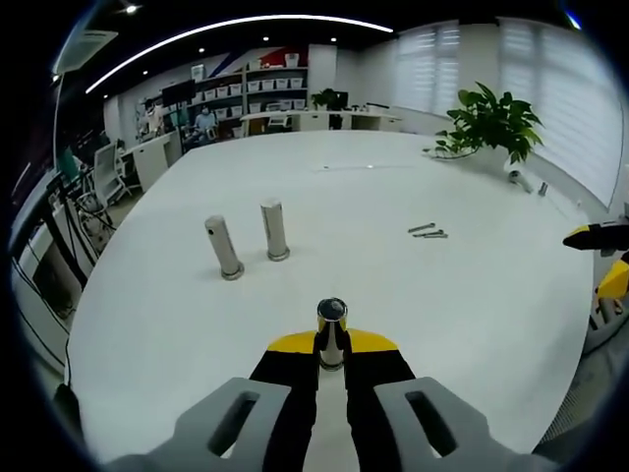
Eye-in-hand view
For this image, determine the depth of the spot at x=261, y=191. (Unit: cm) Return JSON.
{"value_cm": 35.8}
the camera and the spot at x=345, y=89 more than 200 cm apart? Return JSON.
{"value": true}
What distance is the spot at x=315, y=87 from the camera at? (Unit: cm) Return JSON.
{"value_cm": 404.9}
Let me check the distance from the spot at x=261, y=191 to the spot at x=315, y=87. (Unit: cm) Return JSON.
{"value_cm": 517.0}
